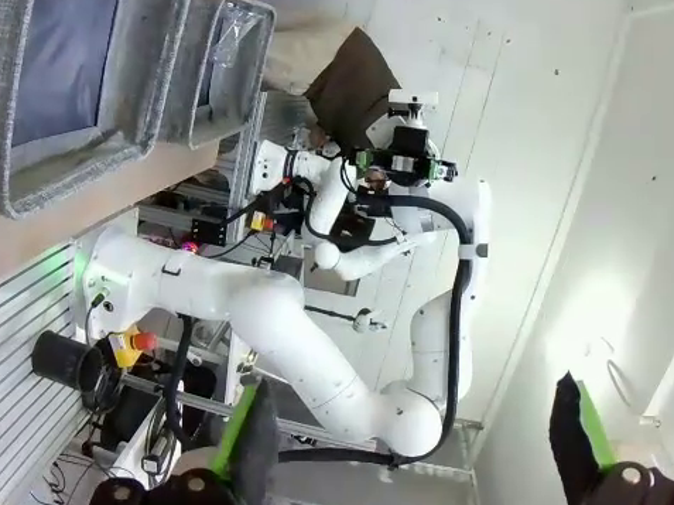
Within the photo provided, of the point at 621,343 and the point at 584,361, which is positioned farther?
the point at 584,361

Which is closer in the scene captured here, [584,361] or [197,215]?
[197,215]

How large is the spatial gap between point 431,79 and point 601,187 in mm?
1319

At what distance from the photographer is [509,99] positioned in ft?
10.399

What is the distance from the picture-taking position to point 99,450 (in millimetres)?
1122

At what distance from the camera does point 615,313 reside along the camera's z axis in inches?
101.72

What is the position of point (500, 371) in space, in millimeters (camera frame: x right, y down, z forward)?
(1327, 973, 3955)

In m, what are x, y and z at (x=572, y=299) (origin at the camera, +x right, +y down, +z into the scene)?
(1.547, 0.307, 3.115)

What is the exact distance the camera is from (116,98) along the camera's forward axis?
551 mm

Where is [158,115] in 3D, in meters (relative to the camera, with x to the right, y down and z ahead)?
(-0.210, -0.159, 0.563)

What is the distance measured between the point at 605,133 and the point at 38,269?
3.331 metres

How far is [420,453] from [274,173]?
4.638ft

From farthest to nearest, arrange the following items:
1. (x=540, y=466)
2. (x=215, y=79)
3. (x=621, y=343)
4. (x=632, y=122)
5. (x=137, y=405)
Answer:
(x=540, y=466)
(x=632, y=122)
(x=621, y=343)
(x=137, y=405)
(x=215, y=79)

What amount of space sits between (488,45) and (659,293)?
189.3 centimetres

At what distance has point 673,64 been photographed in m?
2.307

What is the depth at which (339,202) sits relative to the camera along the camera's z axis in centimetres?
193.0

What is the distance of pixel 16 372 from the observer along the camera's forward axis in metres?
0.688

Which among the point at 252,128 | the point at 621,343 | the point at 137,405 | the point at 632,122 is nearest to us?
the point at 137,405

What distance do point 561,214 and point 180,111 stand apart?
10.768 ft

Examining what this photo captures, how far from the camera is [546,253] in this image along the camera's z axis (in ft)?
11.498

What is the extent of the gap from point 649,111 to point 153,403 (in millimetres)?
2907

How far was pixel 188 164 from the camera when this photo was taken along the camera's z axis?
89.9 centimetres

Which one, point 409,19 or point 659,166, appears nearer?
point 659,166
